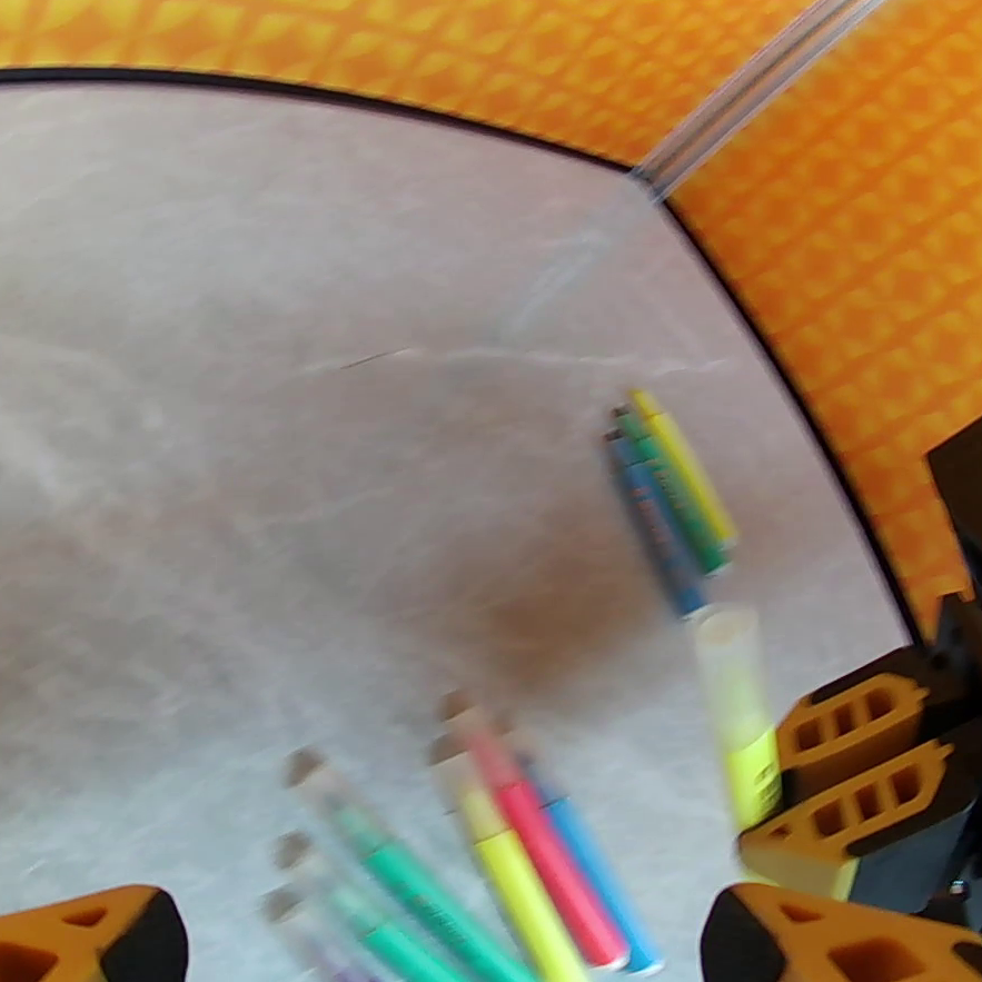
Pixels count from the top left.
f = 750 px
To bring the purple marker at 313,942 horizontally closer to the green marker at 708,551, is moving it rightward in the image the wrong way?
no

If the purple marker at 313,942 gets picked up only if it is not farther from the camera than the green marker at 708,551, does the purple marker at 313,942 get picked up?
yes

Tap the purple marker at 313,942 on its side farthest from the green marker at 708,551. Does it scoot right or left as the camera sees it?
right

